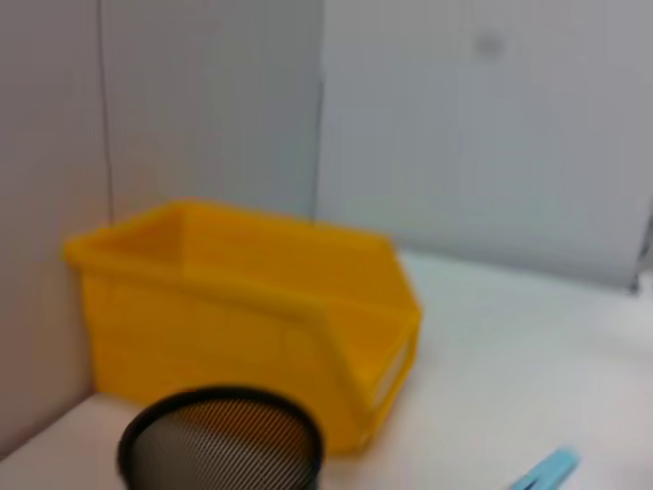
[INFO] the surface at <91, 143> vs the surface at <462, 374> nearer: The surface at <91, 143>.
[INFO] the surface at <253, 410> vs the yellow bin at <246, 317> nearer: The surface at <253, 410>.
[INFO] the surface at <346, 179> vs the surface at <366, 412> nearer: The surface at <366, 412>.
